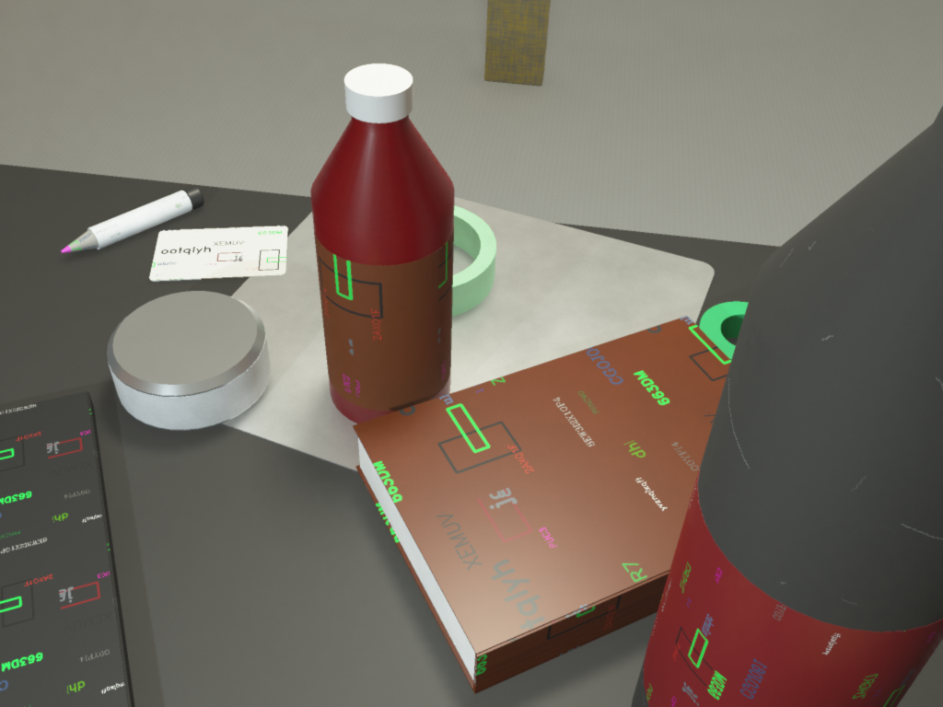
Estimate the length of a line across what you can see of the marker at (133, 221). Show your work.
Actual size ≈ 9.9 cm
Opposite edges: (62, 251), (200, 194)
Size in pixels = √((200 − 62)² + (251 − 194)²) = 149 px
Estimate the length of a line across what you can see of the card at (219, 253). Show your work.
Actual size ≈ 8.6 cm
Opposite edges: (154, 256), (285, 250)
Size in pixels = √((285 − 154)² + (256 − 250)²) = 131 px
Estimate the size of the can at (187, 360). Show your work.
Actual size ≈ 8.2 cm
Opposite edges: (112, 374), (267, 346)
Size in pixels = √((267 − 112)² + (374 − 346)²) = 158 px
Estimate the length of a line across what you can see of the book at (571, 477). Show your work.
Actual size ≈ 14.6 cm
Opposite edges: (523, 369), (636, 621)
Size in pixels = √((636 − 523)² + (621 − 369)²) = 276 px
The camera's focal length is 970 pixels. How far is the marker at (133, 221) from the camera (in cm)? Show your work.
Distance from the camera = focal length × actual size ÷ size in pixels = 970 × 9.9 ÷ 149 = 64.4 cm
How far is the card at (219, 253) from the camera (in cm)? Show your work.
Distance from the camera = focal length × actual size ÷ size in pixels = 970 × 8.6 ÷ 131 = 63.7 cm
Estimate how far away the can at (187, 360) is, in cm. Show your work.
Distance from the camera = focal length × actual size ÷ size in pixels = 970 × 8.2 ÷ 158 = 50.3 cm
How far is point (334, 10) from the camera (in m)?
2.685
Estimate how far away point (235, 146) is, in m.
2.153
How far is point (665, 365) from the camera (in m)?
0.530
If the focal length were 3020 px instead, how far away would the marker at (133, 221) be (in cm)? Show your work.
Distance from the camera = focal length × actual size ÷ size in pixels = 3020 × 9.9 ÷ 149 = 200.7 cm
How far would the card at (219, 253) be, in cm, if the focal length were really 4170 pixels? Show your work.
Distance from the camera = focal length × actual size ÷ size in pixels = 4170 × 8.6 ÷ 131 = 273.8 cm
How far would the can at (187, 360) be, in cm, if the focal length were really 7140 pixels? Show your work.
Distance from the camera = focal length × actual size ÷ size in pixels = 7140 × 8.2 ÷ 158 = 370.6 cm
